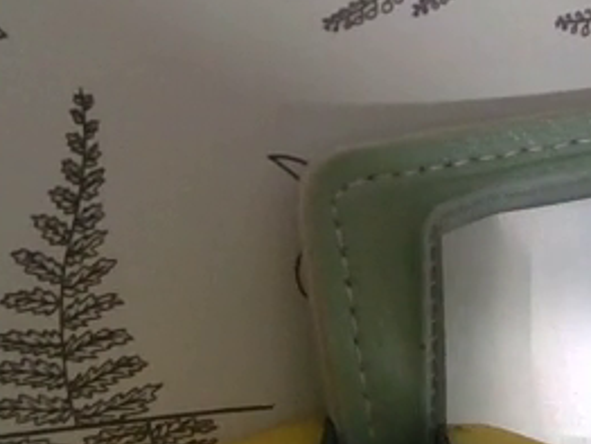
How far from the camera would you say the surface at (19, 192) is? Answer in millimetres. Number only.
85
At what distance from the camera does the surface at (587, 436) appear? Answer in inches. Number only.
4.0
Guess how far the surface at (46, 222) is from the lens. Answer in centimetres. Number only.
8.6
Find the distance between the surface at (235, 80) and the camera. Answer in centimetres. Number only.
8.6
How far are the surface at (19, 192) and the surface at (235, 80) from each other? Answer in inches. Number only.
0.9
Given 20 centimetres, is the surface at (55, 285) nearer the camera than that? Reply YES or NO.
YES.
